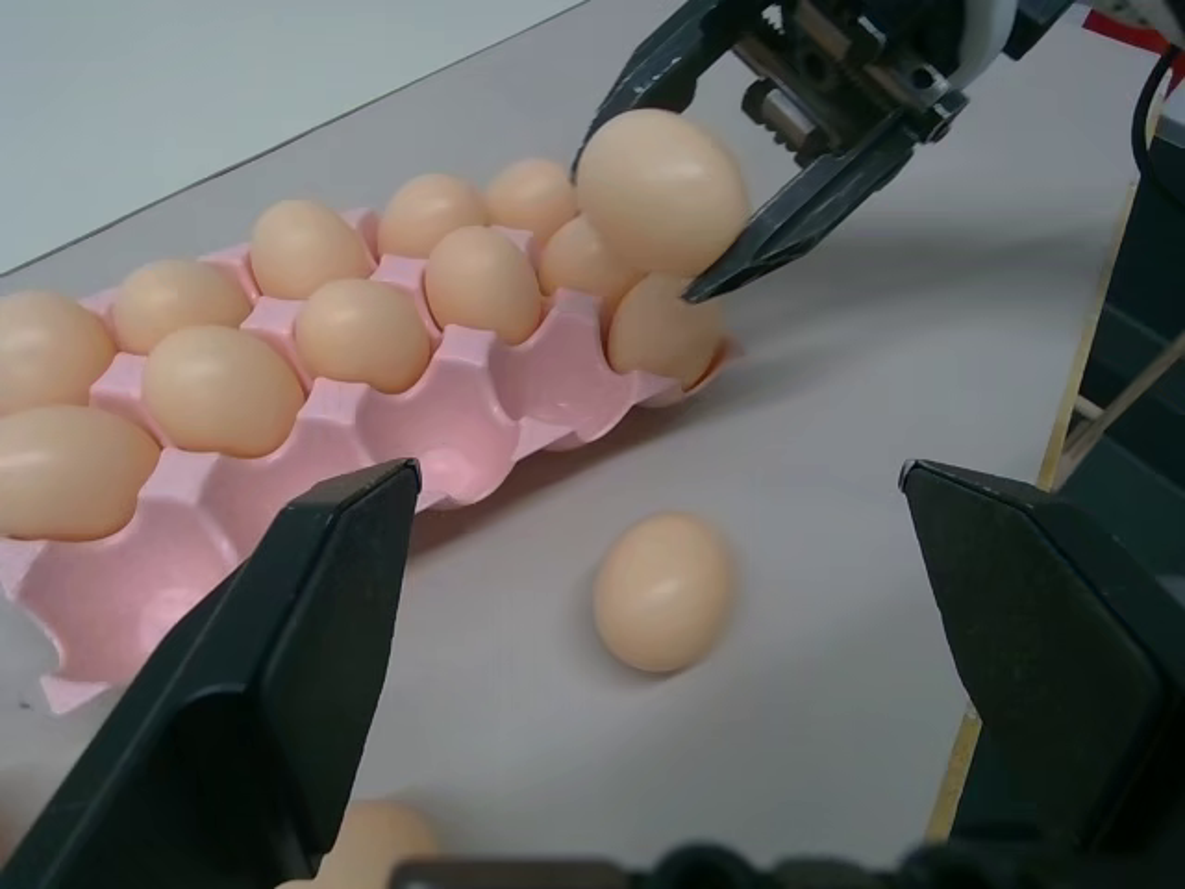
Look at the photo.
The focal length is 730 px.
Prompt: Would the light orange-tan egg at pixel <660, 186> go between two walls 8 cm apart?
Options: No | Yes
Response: Yes

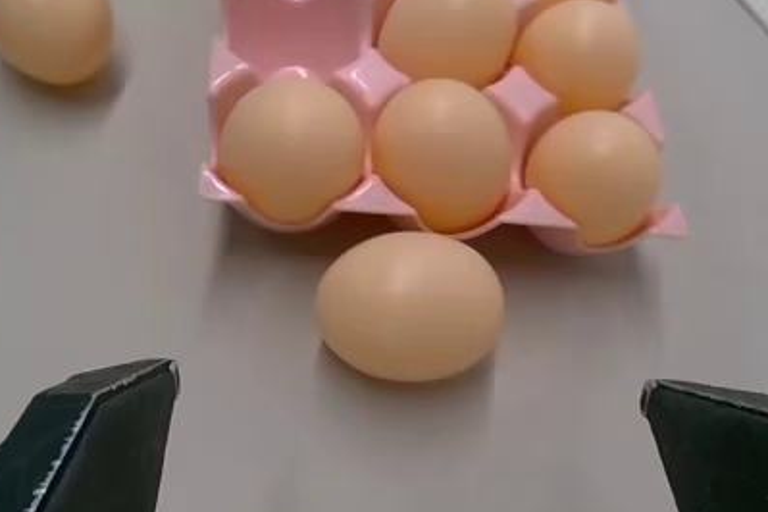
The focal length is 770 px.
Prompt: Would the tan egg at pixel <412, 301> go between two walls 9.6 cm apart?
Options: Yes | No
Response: Yes

